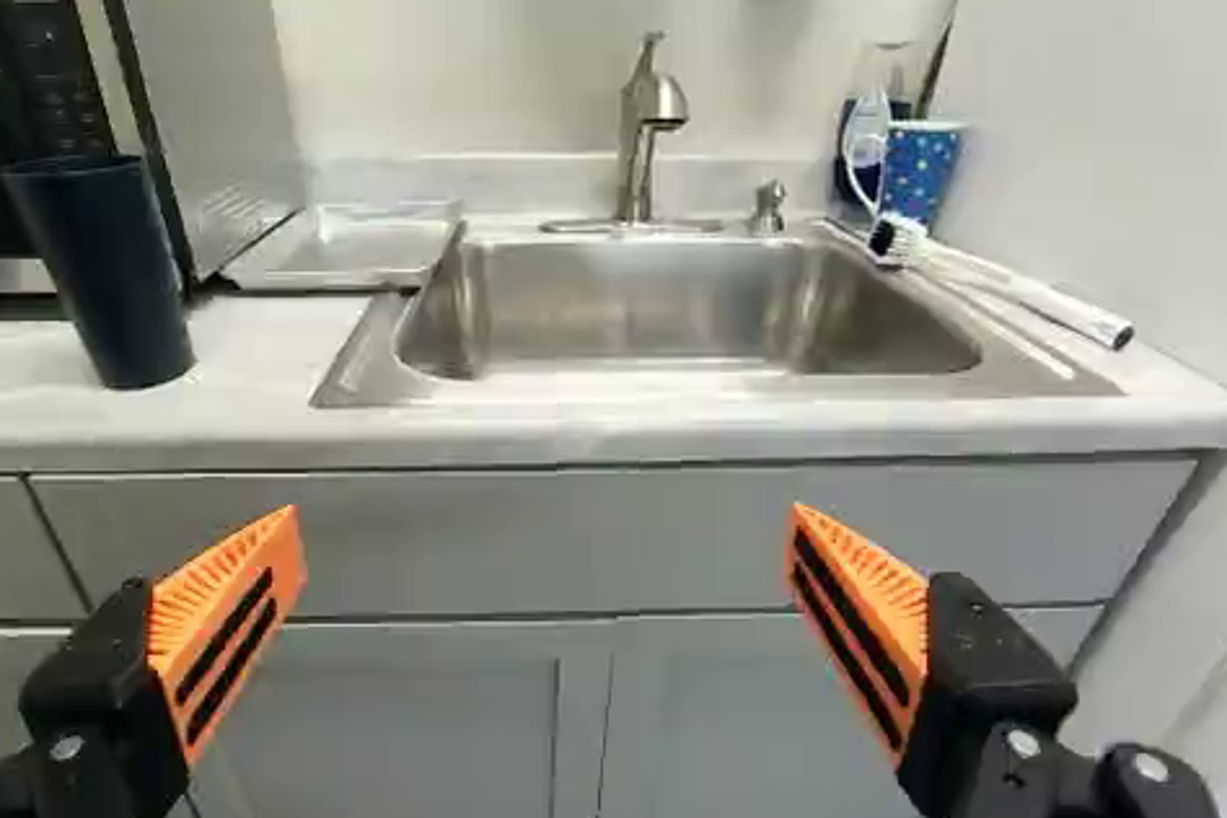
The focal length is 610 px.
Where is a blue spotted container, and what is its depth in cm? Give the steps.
Location: (925, 146)
Edge pixels: (886, 163), (950, 175)
Size in pixels = √((950 - 886)² + (175 - 163)²) = 65 px
True size ≈ 7.6 cm
Depth = focal length · true size / size in pixels = 610 · 7.6 / 65 = 71.3 cm
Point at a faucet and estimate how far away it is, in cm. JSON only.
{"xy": [651, 99], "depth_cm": 61.1}
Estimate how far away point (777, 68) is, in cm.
83.1
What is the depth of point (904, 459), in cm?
43.6
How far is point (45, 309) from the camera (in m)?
0.580
